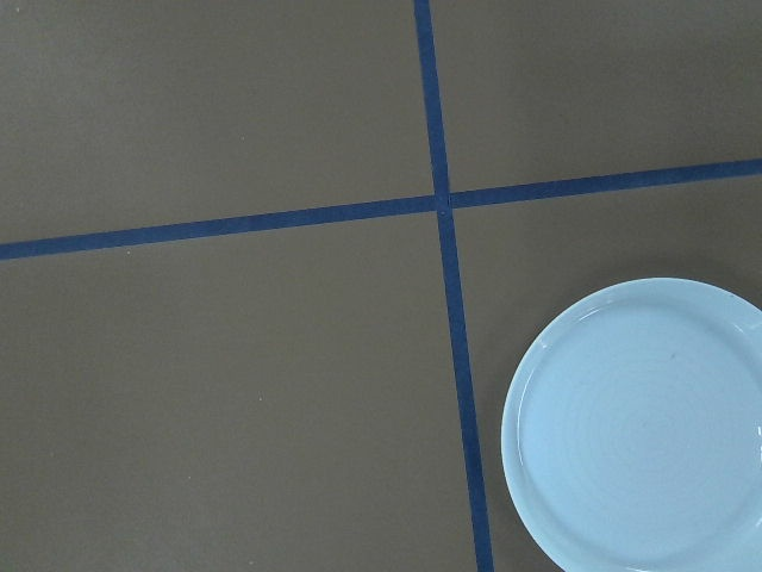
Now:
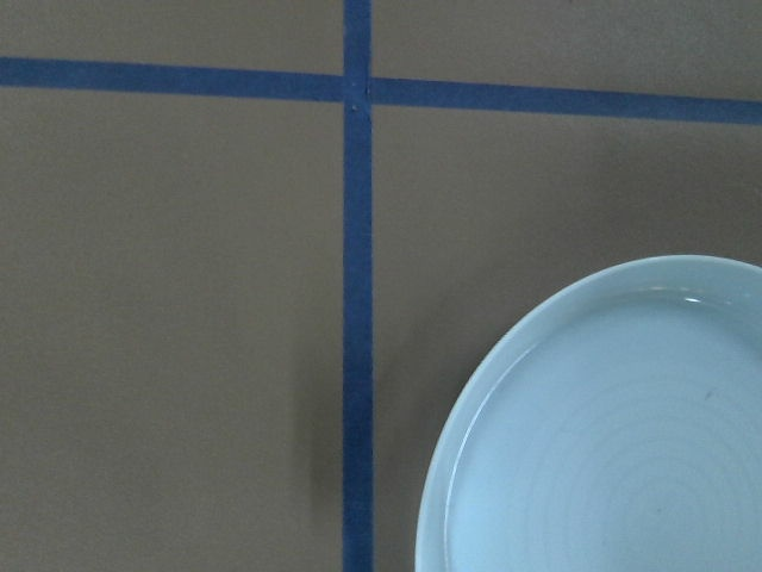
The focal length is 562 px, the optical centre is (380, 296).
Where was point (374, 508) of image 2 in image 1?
[478, 433]
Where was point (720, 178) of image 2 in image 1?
[677, 218]
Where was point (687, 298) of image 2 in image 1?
[656, 300]
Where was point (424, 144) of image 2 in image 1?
[485, 227]
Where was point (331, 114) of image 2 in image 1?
[430, 219]
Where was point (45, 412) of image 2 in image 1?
[305, 395]
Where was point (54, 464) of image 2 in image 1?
[313, 420]
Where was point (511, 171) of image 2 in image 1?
[539, 234]
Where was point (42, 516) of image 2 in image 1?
[311, 446]
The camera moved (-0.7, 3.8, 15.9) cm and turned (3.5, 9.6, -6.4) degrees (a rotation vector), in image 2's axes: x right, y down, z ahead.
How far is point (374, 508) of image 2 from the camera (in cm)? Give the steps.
Match in image 1: (478, 433)
Lens distortion: small
Corrected for the turn = (478, 433) rotated by (-3.5, -9.6, 6.4) degrees = (366, 473)
Shift in y = 473 - 508 = -35 px
Pixels from centre = 473 - 296 = 177 px
Depth = (focal length · move down - pixels from centre · move ahead) / shift = (562 · 3.8 - 177 · 15.9) / (-35) = (2135.6 - 2814.3) / (-35) = -678.7 / (-35) = 19.4 cm
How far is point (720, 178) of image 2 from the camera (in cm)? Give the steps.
Match in image 1: (677, 218)
Lens distortion: small
Corrected for the turn = (677, 218) rotated by (-3.5, -9.6, 6.4) degrees = (569, 283)
Shift in x = 569 - 720 = -151 px
Pixels from centre = 569 - 380 = 189 px
Depth = (focal length · move right - pixels from centre · move ahead) / shift = (562 · (-0.7) - 189 · 15.9) / (-151) = (-393.4 - 3005.1) / (-151) = -3398.5 / (-151) = 22.5 cm
